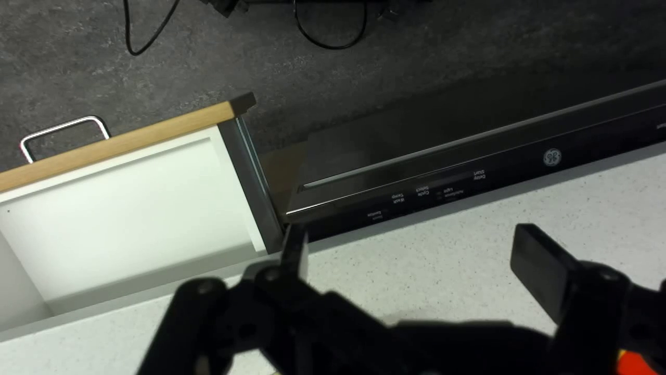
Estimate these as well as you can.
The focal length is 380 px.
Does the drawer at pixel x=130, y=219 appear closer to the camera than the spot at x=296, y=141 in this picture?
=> yes
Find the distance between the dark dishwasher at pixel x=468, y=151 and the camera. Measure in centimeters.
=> 48.2 cm
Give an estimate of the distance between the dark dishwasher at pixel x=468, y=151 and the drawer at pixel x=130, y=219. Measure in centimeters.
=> 44.3 cm
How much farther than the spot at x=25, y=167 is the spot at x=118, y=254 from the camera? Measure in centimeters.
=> 10.4 cm
